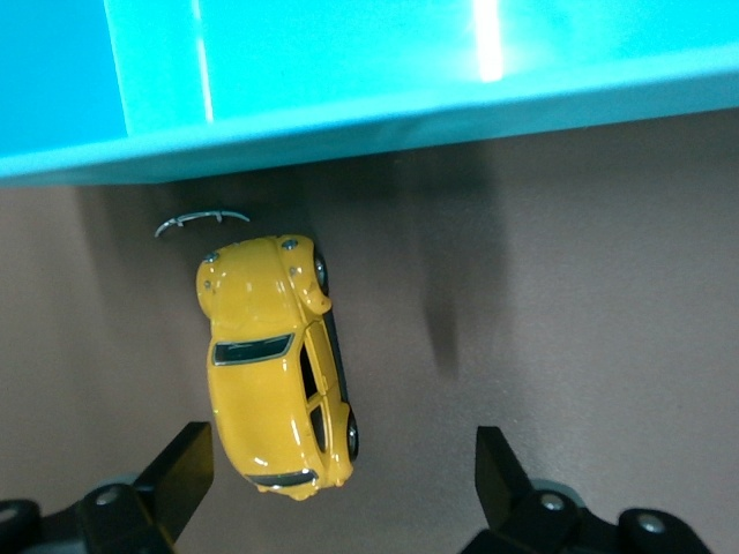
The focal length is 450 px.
Operator: How wide is the car, for grasping purposes? No need to be exact. Use a full sentence.
Robot: For the car, the width is 5 cm.
Operator: What would the car measure tip to tip? No need to be exact. Use a full sentence.
Robot: The longest side of the car is approximately 10 cm.
Operator: How far away does the car sit from the point where this was shot? No need to be exact. Use a full sentence.
Robot: Measured from the camera, the car is 16 cm away.
